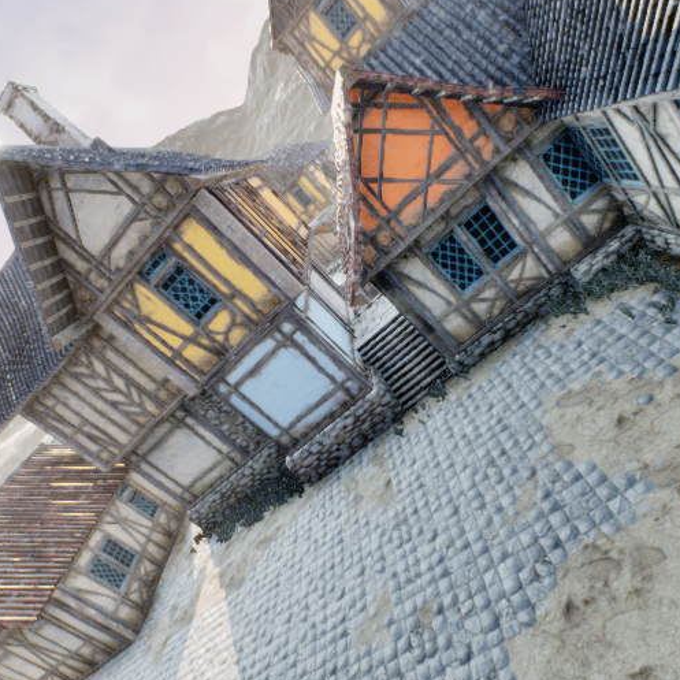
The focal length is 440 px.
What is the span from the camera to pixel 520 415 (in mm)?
8226

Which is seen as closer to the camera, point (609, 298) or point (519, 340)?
point (609, 298)

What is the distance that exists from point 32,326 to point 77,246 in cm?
398

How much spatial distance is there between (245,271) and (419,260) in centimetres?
383

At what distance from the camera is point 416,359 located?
1139 centimetres

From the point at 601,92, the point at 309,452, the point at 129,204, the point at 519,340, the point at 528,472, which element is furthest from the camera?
the point at 309,452

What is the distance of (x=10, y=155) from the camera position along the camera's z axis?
25.2 ft

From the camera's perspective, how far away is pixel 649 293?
321 inches

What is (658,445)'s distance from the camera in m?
6.05

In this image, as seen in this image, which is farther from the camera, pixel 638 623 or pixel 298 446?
pixel 298 446

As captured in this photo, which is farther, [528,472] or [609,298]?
[609,298]

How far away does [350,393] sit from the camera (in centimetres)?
1101

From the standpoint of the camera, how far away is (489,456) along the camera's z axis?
8045 millimetres

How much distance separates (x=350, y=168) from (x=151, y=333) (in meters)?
6.02

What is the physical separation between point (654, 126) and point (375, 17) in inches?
592

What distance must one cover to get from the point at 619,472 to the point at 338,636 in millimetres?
5304

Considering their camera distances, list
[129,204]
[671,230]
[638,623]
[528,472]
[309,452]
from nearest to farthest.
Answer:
[638,623]
[528,472]
[671,230]
[129,204]
[309,452]

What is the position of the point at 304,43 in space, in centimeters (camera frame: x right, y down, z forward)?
(-150, -1205, 1829)

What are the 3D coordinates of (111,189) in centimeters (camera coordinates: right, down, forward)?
(-476, -310, 900)

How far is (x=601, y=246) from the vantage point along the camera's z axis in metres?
9.46

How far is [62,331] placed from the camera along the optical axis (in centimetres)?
932

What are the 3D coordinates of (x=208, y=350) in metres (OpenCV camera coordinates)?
(-3.21, 0.28, 10.47)

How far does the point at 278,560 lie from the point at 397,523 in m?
3.75
